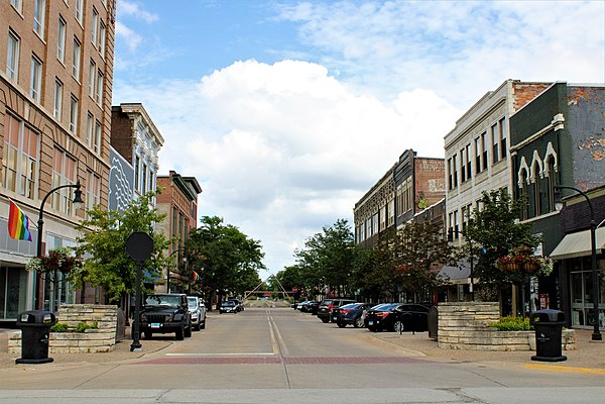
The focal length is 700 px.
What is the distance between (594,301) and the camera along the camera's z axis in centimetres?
2378

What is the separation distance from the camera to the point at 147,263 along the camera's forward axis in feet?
87.7

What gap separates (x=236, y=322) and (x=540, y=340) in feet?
114

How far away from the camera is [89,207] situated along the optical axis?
41.4m

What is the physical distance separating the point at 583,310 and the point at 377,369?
17695mm

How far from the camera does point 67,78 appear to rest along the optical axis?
121 feet

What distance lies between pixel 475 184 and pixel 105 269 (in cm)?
2644

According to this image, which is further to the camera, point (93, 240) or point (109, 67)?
point (109, 67)

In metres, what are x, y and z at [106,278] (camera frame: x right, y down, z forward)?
(-7.16, 2.78, 25.67)

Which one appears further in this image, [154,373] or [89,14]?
[89,14]

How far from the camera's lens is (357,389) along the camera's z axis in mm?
12258

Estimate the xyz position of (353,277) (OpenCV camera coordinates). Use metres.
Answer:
(4.64, 6.85, 64.12)

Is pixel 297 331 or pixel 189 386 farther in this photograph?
pixel 297 331

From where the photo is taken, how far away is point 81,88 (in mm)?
39562

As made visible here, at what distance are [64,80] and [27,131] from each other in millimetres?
5788

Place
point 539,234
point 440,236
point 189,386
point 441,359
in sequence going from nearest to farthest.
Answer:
point 189,386 < point 441,359 < point 539,234 < point 440,236

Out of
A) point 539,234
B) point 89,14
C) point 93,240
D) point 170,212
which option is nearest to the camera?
point 93,240

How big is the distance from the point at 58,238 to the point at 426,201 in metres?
33.8

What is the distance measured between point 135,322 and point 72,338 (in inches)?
72.5

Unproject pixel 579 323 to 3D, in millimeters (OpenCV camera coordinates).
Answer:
(12102, 5312, 30766)

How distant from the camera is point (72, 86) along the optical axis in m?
38.0

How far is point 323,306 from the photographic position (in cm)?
5091

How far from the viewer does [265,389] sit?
12234mm
